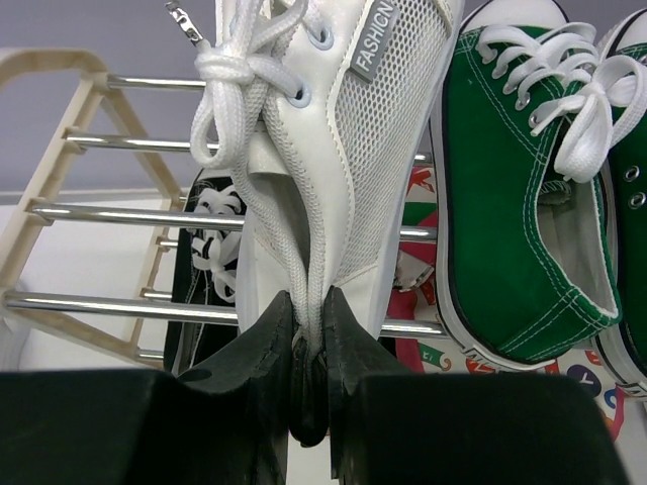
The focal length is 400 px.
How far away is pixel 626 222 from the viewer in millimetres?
195

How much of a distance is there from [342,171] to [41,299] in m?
0.190

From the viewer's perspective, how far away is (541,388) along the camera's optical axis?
3.3 cm

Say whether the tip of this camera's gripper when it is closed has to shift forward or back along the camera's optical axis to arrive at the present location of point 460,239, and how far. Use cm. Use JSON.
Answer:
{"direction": "forward", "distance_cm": 4.2}

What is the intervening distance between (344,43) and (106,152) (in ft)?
1.872

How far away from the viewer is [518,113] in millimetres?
197

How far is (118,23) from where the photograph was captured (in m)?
0.409

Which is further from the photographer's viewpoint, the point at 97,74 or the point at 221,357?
the point at 97,74

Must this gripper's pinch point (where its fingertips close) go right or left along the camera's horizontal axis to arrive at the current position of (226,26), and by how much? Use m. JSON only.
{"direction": "left", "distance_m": 0.022}

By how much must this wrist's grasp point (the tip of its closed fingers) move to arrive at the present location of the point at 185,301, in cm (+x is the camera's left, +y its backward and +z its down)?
(10.6, -16.6, 2.5)

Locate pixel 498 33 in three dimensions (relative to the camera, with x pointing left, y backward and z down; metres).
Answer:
(-0.097, -0.221, -0.118)

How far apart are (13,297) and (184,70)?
33.5 cm

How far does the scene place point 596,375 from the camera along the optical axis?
1.018 feet

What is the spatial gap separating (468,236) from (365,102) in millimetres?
88

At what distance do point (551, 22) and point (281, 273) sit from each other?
0.231 meters

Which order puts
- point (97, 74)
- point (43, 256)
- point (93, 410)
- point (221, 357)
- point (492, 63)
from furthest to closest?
point (43, 256)
point (97, 74)
point (492, 63)
point (221, 357)
point (93, 410)

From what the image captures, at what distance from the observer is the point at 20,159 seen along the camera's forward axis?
0.598 meters

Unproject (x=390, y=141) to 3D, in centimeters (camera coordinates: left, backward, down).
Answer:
(-2.4, -14.5, -3.7)

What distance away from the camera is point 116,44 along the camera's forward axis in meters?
0.430

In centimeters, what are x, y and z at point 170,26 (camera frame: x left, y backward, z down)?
(16.2, -41.3, -22.8)

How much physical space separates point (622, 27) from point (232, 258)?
1.014 feet

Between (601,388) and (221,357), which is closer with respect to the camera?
(221,357)

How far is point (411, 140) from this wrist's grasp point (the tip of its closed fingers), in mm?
70

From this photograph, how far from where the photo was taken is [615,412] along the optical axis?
0.979 feet

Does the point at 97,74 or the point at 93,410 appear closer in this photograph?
the point at 93,410

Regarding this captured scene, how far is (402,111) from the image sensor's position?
145mm

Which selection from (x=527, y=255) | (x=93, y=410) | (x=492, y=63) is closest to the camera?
(x=93, y=410)
